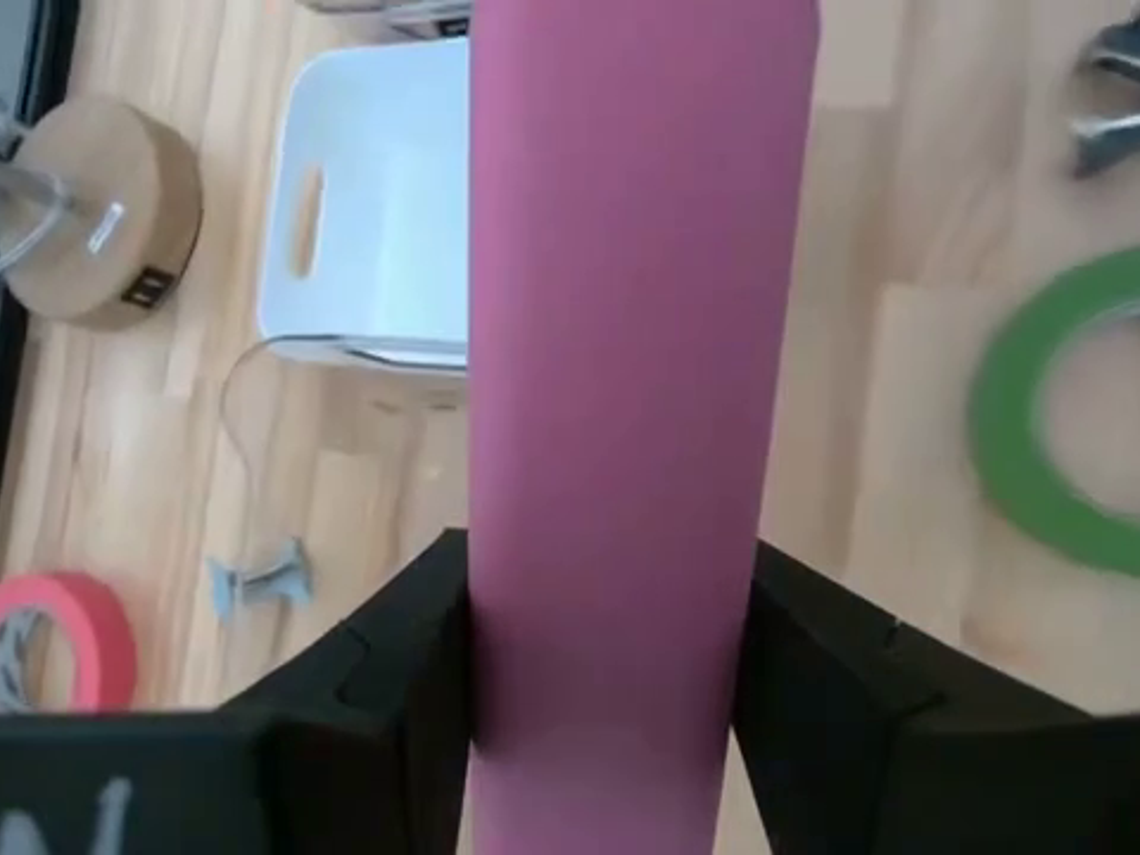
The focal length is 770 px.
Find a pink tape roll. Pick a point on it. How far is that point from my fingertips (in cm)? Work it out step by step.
Where the fingertips would meet: at (600, 569), depth ≈ 11.0 cm
Pink tape roll: at (642, 103), depth ≈ 6.6 cm
Forward = object depth - fingertip depth = 6.6 - 11.0 = -4.4 cm
Right of the fingertips ≈ 0.0 cm
Down from the fingertips ≈ -4.8 cm
Straight-line distance = √(forward² + right² + down²) = √((-4.4)² + 0.0² + (-4.8)²) = 6.5 cm
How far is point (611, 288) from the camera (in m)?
0.071
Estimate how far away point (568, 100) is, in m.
0.066
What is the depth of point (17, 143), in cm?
49.7
